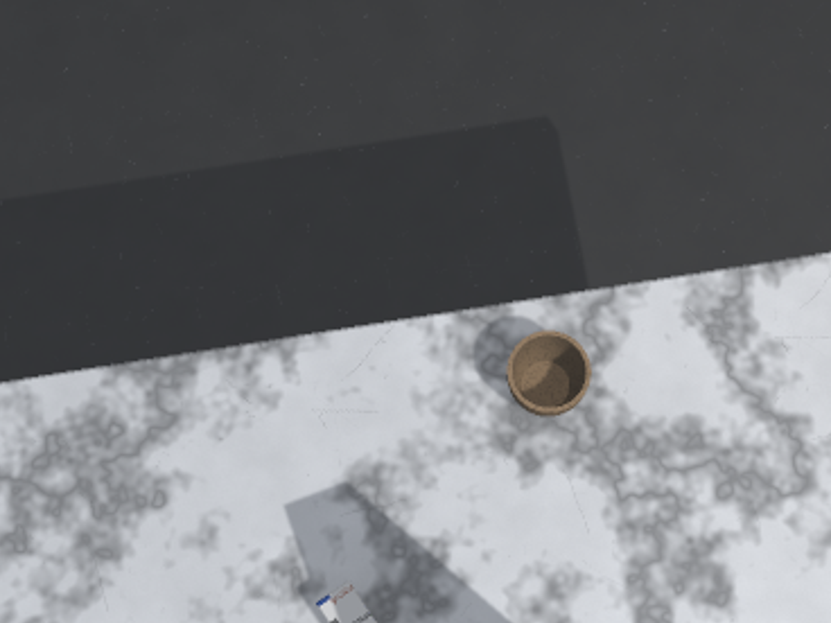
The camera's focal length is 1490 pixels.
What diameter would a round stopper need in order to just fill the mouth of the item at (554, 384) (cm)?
4.3

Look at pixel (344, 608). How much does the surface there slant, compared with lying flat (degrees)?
0

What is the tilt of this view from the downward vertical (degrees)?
15

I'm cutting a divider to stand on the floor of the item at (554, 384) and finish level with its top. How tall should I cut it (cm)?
3.7

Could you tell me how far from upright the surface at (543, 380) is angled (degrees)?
90

